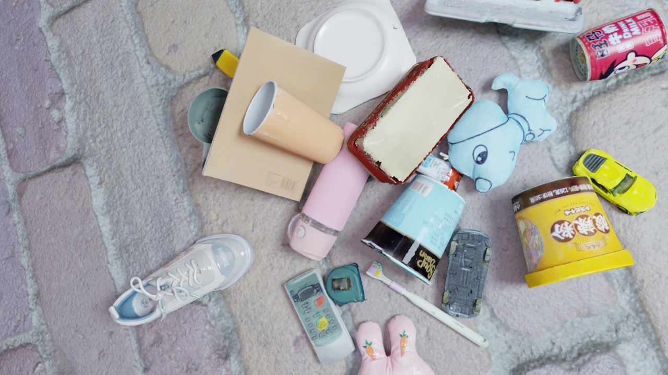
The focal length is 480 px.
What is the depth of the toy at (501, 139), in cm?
64.6
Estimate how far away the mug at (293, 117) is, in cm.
64.9
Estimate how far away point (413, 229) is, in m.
0.587
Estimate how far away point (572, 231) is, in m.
0.529
